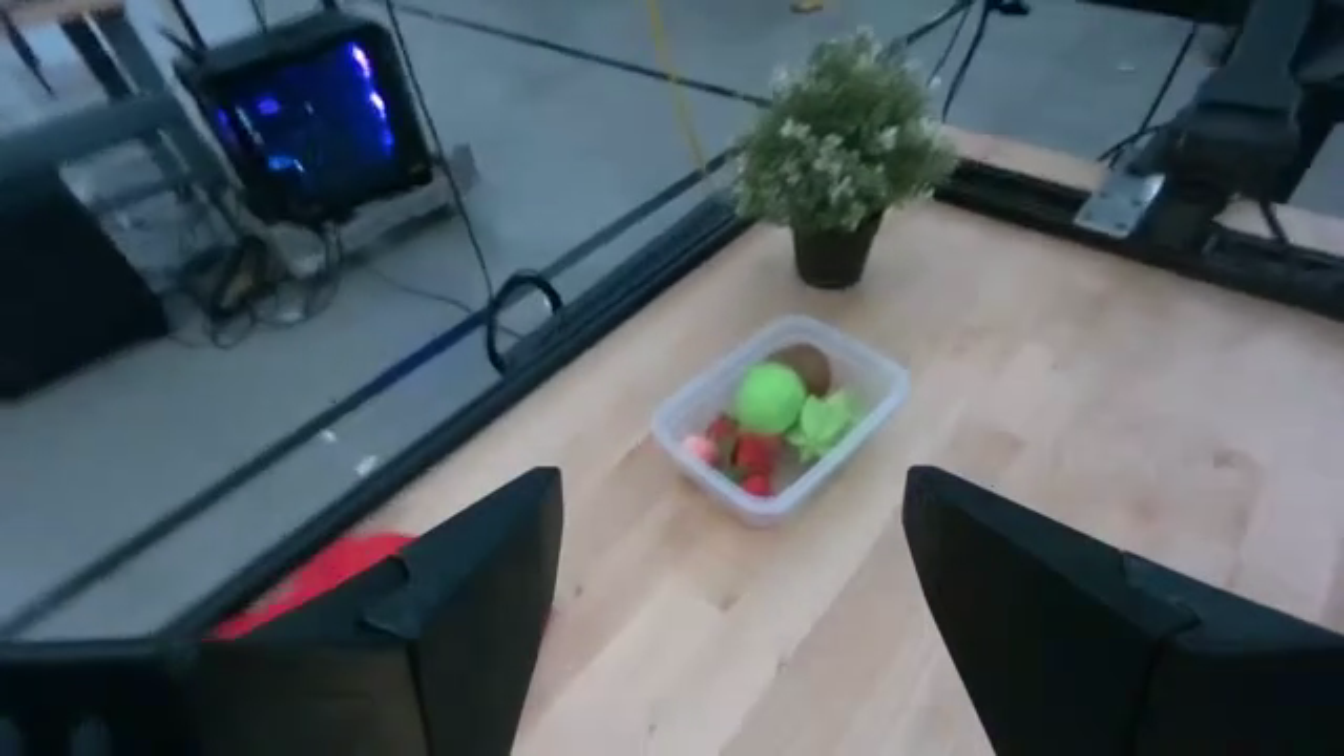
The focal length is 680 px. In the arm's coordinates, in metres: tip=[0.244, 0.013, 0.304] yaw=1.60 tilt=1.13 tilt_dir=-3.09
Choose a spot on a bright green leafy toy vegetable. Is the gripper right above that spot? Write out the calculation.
Bright green leafy toy vegetable: pixel (828, 416)
Going straight down, the gripper lands: below the image
Gap right in the image ≈ 0.085 m
Gap up in the image ≈ 0.263 m
Image right, in the arm's axes = (cos(yaw), sin(yaw)) = (cos(1.60), sin(1.60)) = (-0.029, 1.000)
Image up, in the arm's axes = (-sin(yaw), cos(yaw)) = (-1.000, -0.029)
Move = gap right × image right + gap up × image up = 0.085 × (-0.029, 1.000) + 0.263 × (-1.000, -0.029) = (-0.265, 0.077) m
New position = tip + move = (0.244, 0.013) + (-0.265, 0.077) = (-0.021, 0.090) m
Length of the move = √((-0.265)² + 0.077²) = 0.276 m
Lined up (within 0.02 m)? 0.276 ≥ 0.02, so no
